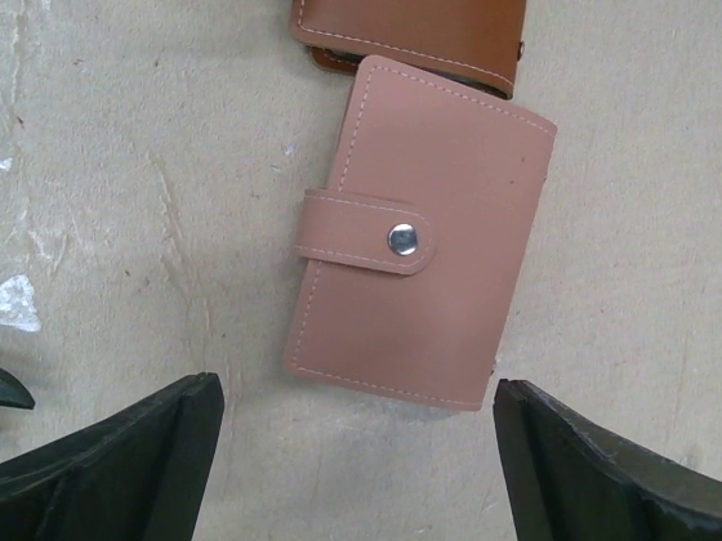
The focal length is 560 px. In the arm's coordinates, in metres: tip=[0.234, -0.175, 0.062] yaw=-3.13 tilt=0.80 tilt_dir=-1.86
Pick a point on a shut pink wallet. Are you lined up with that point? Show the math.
Shut pink wallet: pixel (417, 242)
Going straight down, the gripper lands at: (330, 362)
Gap right in the image ≈ 0.026 m
Gap up in the image ≈ 0.039 m
Image right, in the arm's axes = (cos(yaw), sin(yaw)) = (cos(-3.13), sin(-3.13)) = (-1.000, -0.012)
Image up, in the arm's axes = (-sin(yaw), cos(yaw)) = (0.012, -1.000)
Move = gap right × image right + gap up × image up = 0.026 × (-1.000, -0.012) + 0.039 × (0.012, -1.000) = (-0.026, -0.039) m
New position = tip + move = (0.234, -0.175) + (-0.026, -0.039) = (0.208, -0.214) m
Distance to move = √((-0.026)² + (-0.039)²) = 0.047 m
Lined up (within 0.02 m)? 0.047 ≥ 0.02, so no
